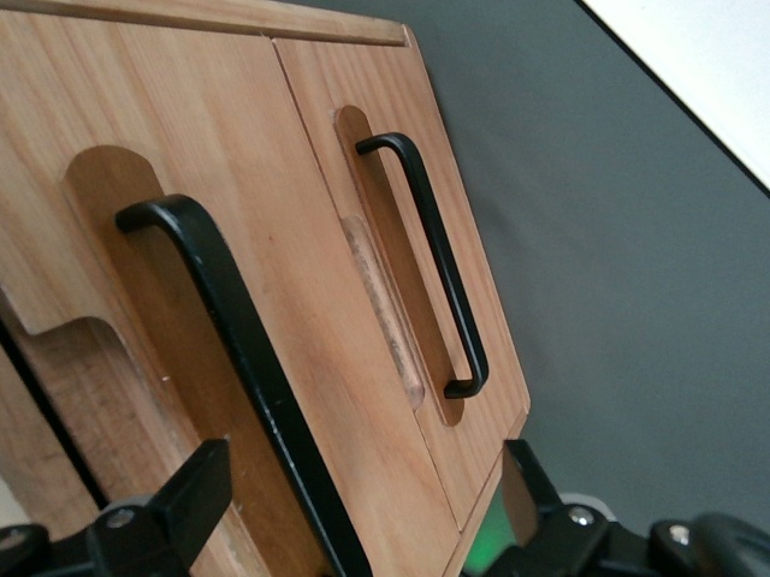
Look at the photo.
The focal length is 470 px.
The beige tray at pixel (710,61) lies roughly thirty centimetres from the fingertips.
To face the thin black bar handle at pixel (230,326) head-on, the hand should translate four centimetres left and four centimetres up.
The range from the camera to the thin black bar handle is fourteen centimetres.
